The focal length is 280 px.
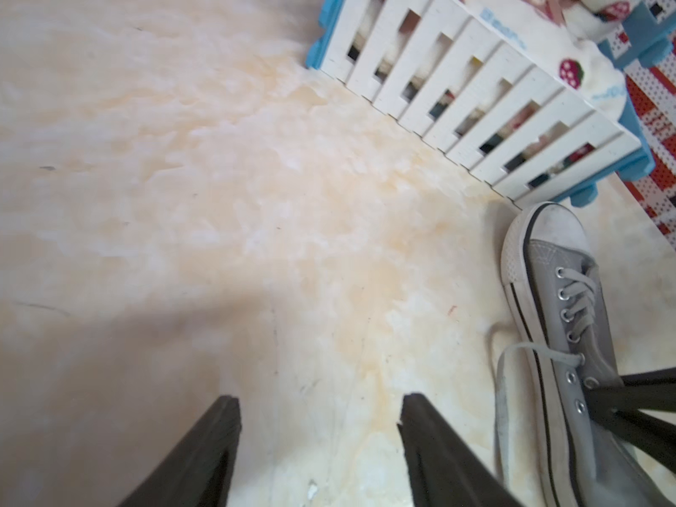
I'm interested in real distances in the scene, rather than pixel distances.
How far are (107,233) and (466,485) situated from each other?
187mm

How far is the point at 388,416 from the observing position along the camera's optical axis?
0.583 ft

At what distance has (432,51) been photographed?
0.825ft

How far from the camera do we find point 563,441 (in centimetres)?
20.4

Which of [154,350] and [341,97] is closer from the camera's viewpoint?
[154,350]

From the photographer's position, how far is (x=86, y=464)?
114 millimetres

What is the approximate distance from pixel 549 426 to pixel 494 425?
0.041m

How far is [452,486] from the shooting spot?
0.066 metres

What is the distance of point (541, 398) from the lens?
0.736 feet

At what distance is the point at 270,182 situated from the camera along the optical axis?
20.8cm

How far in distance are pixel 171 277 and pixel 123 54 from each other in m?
0.170

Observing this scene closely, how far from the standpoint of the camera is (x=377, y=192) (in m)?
0.251

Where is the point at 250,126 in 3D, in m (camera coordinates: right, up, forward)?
(-0.070, 0.095, 0.221)

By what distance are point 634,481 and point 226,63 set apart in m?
0.416

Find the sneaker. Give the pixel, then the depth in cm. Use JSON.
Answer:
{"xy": [545, 267], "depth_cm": 25.3}

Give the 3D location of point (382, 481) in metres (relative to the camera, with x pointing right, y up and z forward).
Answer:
(0.024, -0.119, 0.162)

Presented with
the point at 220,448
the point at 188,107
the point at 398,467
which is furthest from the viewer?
the point at 188,107
